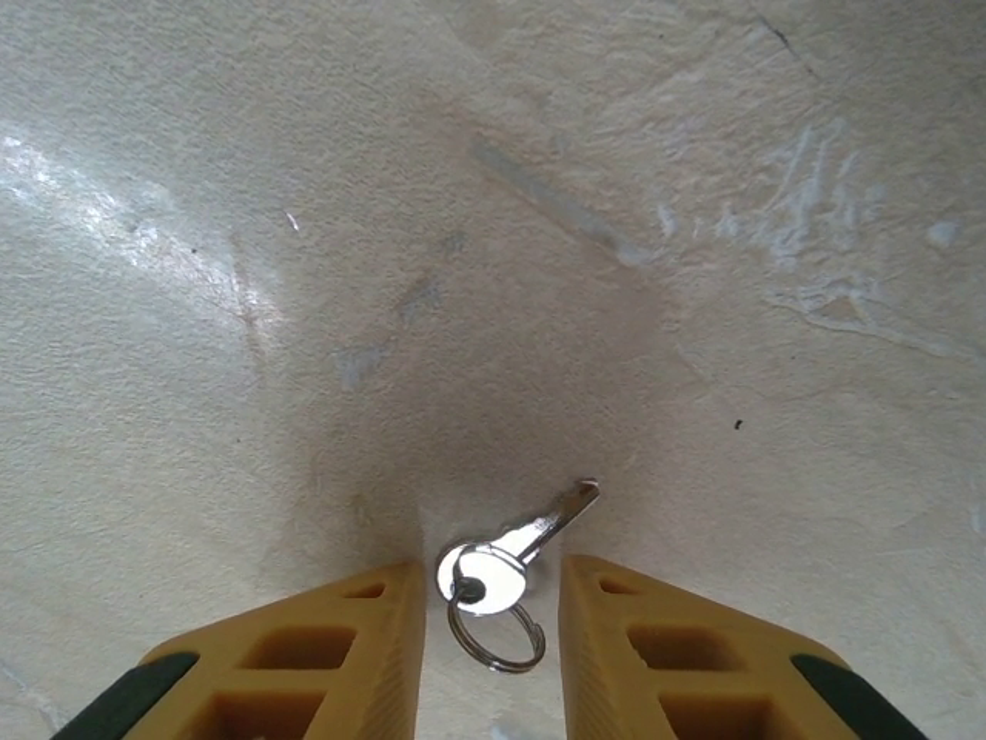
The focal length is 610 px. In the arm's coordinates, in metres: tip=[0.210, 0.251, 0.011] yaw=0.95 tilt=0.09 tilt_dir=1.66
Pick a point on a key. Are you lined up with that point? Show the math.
Key: pixel (487, 566)
Going straight down, the gripper lands at: (493, 582)
Gap right in the picture ≈ -0.001 m
Gap up in the picture ≈ 0.003 m
Picture right, in the arm's axes = (cos(yaw), sin(yaw)) = (cos(0.95), sin(0.95)) = (0.582, 0.813)
Picture up, in the arm's axes = (-sin(yaw), cos(yaw)) = (-0.813, 0.582)
Move = gap right · picture right + gap up · picture up = -0.001 · (0.582, 0.813) + 0.003 · (-0.813, 0.582) = (-0.003, 0.001) m
Goal = tip + move = (0.210, 0.251) + (-0.003, 0.001) = (0.207, 0.252) m
Distance to move = √((-0.003)² + 0.001²) = 0.003 m
Lined up (within 0.02 m)? 0.003 < 0.02, so yes
